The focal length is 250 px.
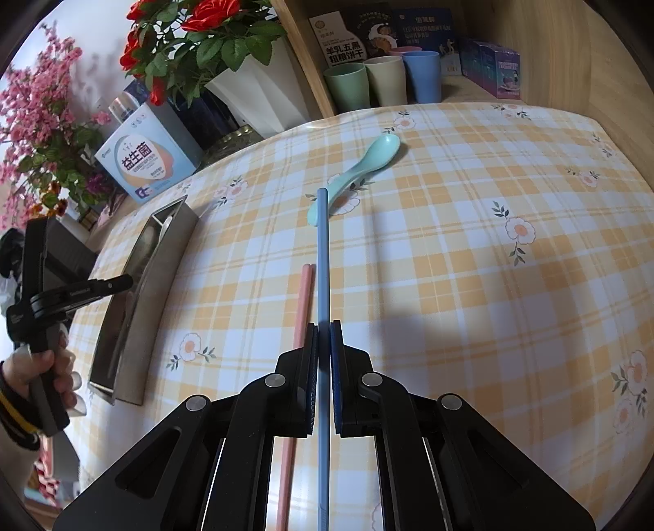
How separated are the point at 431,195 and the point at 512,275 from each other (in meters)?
0.108

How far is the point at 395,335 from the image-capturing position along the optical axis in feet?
0.533

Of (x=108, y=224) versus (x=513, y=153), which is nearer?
(x=513, y=153)

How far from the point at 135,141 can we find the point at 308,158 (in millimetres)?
487

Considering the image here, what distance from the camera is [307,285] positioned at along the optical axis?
207 mm

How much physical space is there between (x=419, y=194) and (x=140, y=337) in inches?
12.81

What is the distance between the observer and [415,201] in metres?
0.220

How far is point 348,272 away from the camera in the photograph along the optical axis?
0.202m

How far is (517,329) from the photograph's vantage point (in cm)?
13.1

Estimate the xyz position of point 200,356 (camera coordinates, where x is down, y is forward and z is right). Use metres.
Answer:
(0.079, 0.205, -0.113)

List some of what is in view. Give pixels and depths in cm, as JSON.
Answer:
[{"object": "blue chopstick", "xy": [322, 252], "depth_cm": 15.2}]

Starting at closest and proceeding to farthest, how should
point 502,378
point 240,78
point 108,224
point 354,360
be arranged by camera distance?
point 354,360
point 502,378
point 240,78
point 108,224

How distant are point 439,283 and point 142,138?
0.670 m

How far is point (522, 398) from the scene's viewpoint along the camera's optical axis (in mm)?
107

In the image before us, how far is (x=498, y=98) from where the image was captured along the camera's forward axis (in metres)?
0.331

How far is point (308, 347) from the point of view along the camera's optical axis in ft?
0.317

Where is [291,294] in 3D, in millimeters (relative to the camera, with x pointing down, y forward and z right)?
(19, 209, -26)

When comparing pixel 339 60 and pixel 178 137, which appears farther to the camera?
pixel 178 137
